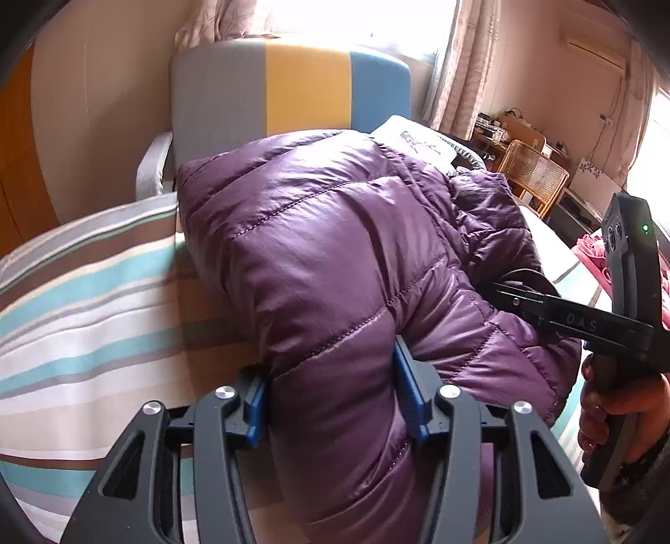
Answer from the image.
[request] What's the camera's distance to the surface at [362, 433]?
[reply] roughly 8.5 centimeters
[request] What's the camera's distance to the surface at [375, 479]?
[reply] roughly 7.5 centimeters
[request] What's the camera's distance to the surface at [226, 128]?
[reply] roughly 78.1 centimeters
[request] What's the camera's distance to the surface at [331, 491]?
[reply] roughly 7.4 centimeters
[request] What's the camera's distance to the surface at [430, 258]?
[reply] roughly 14.2 centimeters
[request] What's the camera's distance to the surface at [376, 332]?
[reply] roughly 10.3 centimeters
